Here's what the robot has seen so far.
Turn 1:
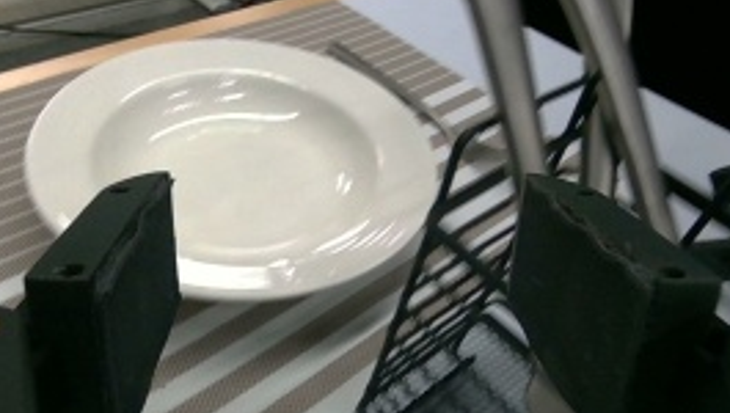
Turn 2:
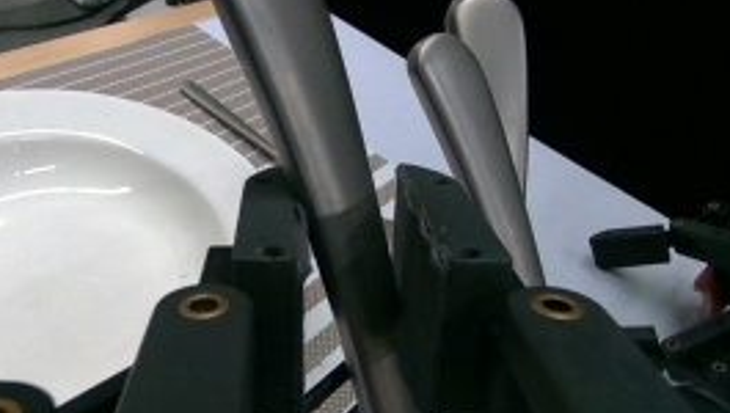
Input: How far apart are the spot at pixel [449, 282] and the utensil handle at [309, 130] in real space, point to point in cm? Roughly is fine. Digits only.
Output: 3
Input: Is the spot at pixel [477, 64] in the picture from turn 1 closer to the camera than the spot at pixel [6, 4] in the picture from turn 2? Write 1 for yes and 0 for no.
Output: 1
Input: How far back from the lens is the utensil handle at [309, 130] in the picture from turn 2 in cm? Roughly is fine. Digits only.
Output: 9
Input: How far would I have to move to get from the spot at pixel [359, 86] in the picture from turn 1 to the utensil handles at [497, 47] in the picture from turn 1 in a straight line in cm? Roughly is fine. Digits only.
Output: 23
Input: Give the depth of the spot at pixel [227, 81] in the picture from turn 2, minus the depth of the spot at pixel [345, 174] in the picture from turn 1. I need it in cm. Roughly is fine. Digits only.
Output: 7
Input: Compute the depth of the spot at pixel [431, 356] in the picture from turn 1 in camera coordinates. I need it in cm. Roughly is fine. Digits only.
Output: 27
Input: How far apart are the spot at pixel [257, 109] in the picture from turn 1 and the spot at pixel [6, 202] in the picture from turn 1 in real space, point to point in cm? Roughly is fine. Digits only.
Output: 15
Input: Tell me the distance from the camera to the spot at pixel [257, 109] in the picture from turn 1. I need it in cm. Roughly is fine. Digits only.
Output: 37
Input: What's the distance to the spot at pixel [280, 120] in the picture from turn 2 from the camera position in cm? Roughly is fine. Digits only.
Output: 9
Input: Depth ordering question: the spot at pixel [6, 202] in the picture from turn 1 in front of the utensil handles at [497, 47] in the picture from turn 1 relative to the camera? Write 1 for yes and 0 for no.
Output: 0
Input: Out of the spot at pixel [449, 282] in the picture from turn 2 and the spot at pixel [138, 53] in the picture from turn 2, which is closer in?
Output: spot at pixel [449, 282] in the picture from turn 2
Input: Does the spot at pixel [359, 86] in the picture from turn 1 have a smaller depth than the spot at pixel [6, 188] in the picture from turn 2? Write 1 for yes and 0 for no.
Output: 0
